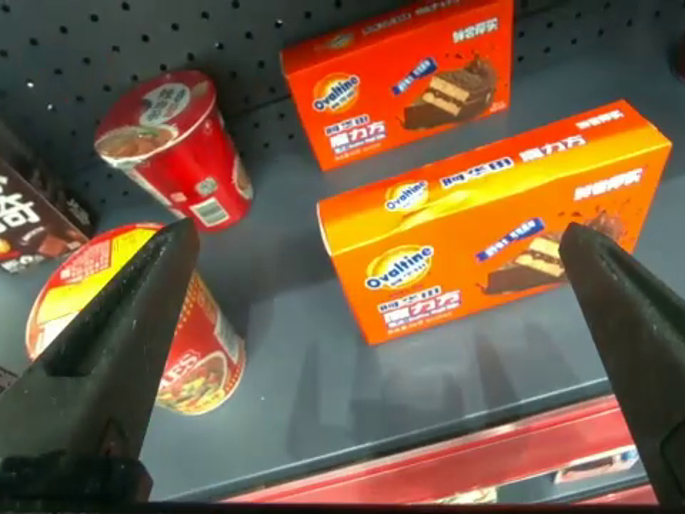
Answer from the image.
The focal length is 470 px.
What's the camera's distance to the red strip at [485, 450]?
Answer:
~26.6 cm
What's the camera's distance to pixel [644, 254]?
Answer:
~30.5 cm
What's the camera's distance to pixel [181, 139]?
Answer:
~32.4 cm
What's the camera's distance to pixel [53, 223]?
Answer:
~41.4 cm
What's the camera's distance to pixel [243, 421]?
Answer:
~30.2 cm
